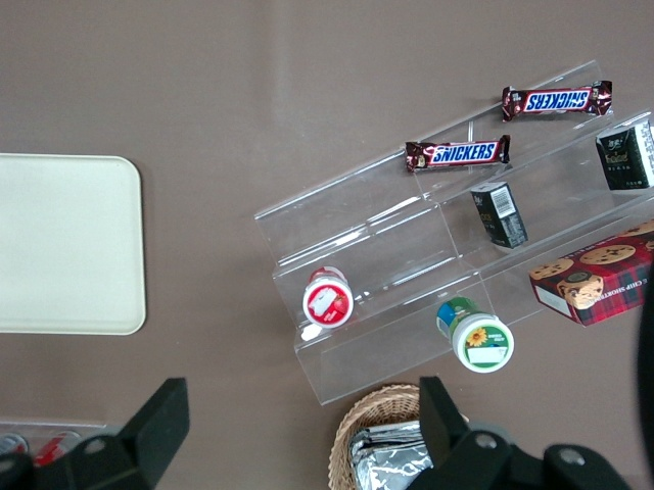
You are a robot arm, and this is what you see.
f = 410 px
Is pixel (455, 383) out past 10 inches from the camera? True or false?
True
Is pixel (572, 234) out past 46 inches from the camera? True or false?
False
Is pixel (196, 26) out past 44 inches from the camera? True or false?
False
